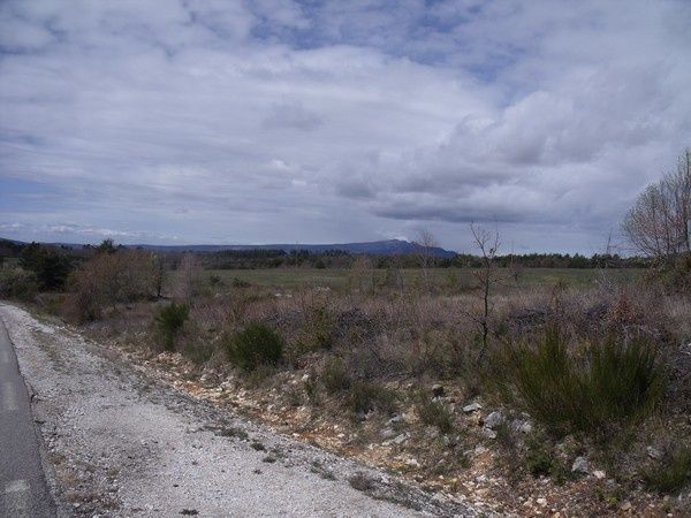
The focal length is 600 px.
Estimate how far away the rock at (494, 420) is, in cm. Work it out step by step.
Edges: (486, 427), (502, 412)
Real size ≈ 30.8 cm
Apparent size = √((502 − 486)² + (427 − 412)²) = 22 px
Depth = focal length × real size ÷ apparent size = 600 × 30.8 ÷ 22 = 840.0 cm
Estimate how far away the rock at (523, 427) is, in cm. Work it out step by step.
Edges: (511, 424), (532, 428)
Real size ≈ 29.5 cm
Apparent size = √((532 − 511)² + (428 − 424)²) = 21 px
Depth = focal length × real size ÷ apparent size = 600 × 29.5 ÷ 21 = 842.9 cm
